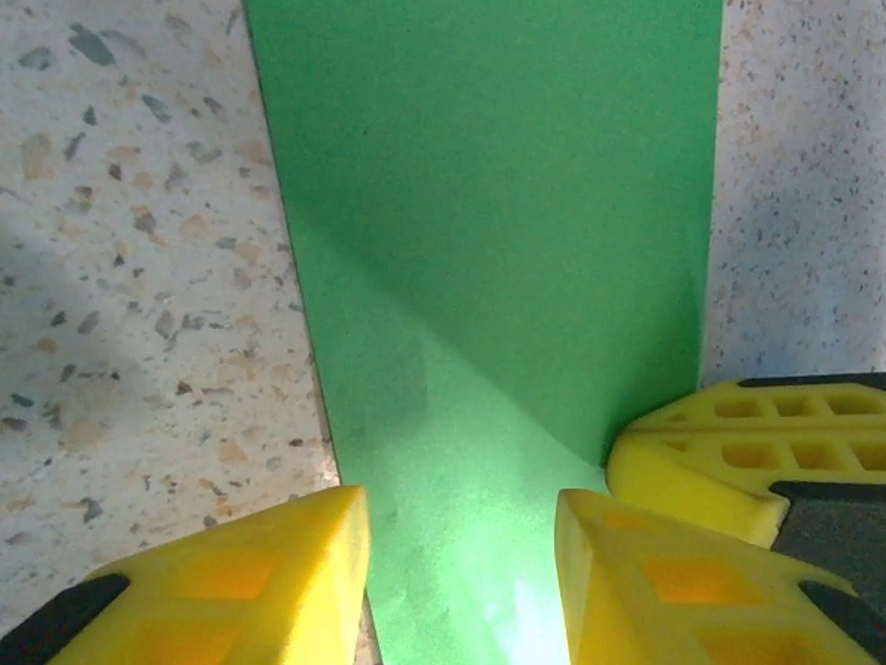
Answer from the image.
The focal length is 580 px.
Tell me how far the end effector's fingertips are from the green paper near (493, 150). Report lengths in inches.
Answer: About 2.5 inches.
